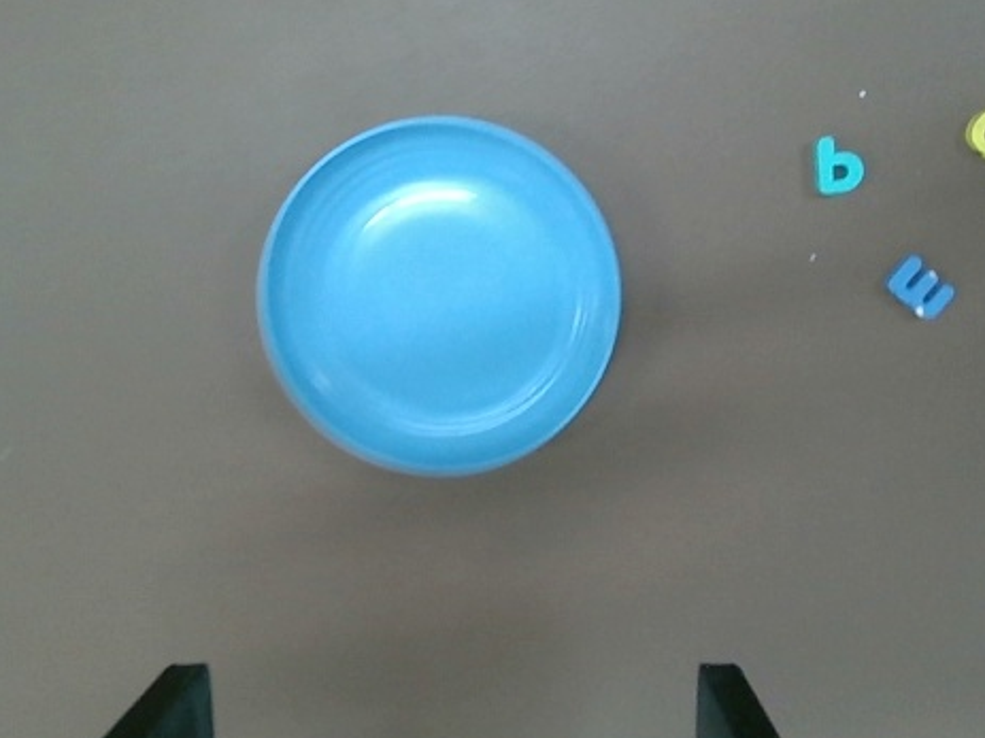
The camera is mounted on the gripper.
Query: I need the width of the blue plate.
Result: 0.197 m
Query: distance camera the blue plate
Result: 0.468 m
